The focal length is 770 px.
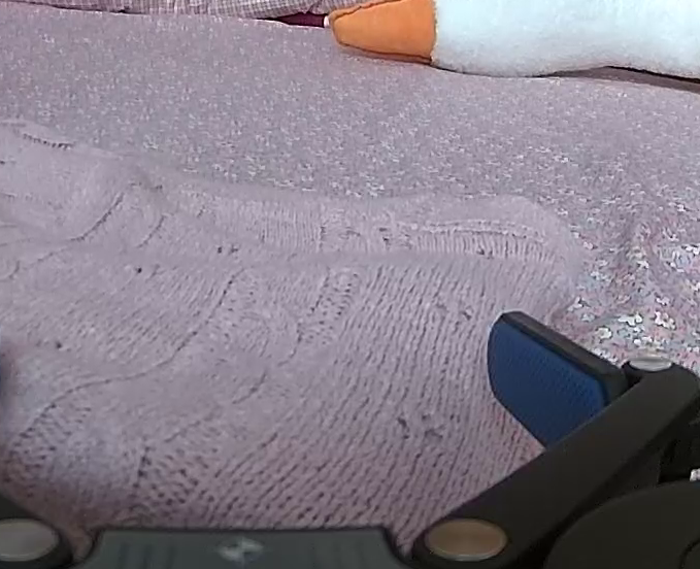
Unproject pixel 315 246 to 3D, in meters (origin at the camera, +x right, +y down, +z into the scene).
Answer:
(-0.012, -0.013, 0.265)

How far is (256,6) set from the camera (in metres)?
1.022

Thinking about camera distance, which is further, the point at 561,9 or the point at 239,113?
the point at 561,9

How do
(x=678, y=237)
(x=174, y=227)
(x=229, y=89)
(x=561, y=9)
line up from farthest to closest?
(x=561, y=9) > (x=229, y=89) > (x=678, y=237) > (x=174, y=227)

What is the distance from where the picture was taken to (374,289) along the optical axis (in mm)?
226

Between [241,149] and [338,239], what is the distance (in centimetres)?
22.9

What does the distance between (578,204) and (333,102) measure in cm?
26.1

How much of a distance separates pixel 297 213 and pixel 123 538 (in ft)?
0.756

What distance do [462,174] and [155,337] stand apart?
31.7 cm

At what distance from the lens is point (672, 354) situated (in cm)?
26.8

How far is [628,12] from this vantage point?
0.763m

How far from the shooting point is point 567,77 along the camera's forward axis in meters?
0.801

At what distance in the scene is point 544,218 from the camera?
0.961 feet

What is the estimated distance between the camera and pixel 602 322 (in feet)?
0.949

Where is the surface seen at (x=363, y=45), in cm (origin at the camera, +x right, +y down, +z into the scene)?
(1.7, -25.0, 78.2)

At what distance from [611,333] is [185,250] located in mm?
161

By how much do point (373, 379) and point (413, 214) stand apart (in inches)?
5.51

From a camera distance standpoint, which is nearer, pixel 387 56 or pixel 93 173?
pixel 93 173

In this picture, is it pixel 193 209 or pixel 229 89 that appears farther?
pixel 229 89

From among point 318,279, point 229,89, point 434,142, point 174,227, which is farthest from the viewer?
point 229,89

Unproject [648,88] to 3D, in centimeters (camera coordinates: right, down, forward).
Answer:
(33.1, -19.9, 77.4)

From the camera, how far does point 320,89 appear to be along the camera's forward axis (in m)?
0.647

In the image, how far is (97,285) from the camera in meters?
0.207
